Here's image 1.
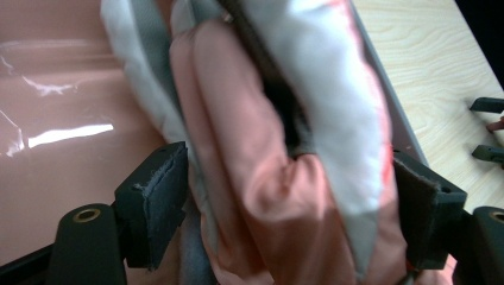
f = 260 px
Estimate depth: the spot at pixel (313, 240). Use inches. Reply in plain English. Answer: Relative to the camera, the spot at pixel (313, 240) sits at a depth of 2.7 inches.
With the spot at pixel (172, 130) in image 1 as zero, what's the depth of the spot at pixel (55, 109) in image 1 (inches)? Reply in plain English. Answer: The additional distance from the camera to the spot at pixel (55, 109) in image 1, beyond the spot at pixel (172, 130) in image 1, is 1.7 inches.
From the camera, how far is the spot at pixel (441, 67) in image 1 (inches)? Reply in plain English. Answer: The depth of the spot at pixel (441, 67) in image 1 is 15.9 inches.
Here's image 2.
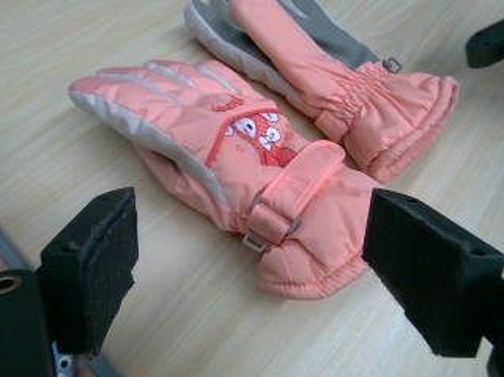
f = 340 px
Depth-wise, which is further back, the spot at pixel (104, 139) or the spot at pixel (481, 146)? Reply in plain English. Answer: Comparing how far the spot at pixel (104, 139) and the spot at pixel (481, 146) are from the camera, the farther is the spot at pixel (481, 146).
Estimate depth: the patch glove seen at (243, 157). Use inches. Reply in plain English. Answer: The photo places the patch glove seen at (243, 157) at a depth of 7.2 inches.
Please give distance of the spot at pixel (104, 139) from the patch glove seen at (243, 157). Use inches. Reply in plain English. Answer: The vector from the spot at pixel (104, 139) to the patch glove seen at (243, 157) has a length of 4.3 inches.
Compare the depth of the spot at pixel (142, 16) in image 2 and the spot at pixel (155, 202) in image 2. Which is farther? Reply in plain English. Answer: Of the spot at pixel (142, 16) in image 2 and the spot at pixel (155, 202) in image 2, the one farther from the camera is the spot at pixel (142, 16) in image 2.
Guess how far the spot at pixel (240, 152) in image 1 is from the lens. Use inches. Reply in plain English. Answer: The estimated depth of the spot at pixel (240, 152) in image 1 from the camera is 3.0 inches.
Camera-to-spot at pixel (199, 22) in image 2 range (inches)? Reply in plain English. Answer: The camera is separated from the spot at pixel (199, 22) in image 2 by 10.6 inches.
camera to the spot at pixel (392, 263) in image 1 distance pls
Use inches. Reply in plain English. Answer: The spot at pixel (392, 263) in image 1 sits 2.8 inches from the camera.
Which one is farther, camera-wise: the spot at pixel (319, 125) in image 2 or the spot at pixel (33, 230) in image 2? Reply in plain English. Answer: Of the pair the spot at pixel (319, 125) in image 2 and the spot at pixel (33, 230) in image 2, the one farther out is the spot at pixel (319, 125) in image 2.
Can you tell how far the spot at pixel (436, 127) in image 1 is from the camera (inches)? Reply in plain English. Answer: The z-distance from the camera to the spot at pixel (436, 127) in image 1 is 13.3 inches.
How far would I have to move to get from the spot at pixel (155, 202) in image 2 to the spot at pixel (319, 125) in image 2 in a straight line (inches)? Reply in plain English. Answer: The spot at pixel (155, 202) in image 2 and the spot at pixel (319, 125) in image 2 sit about 4.9 inches from each other.
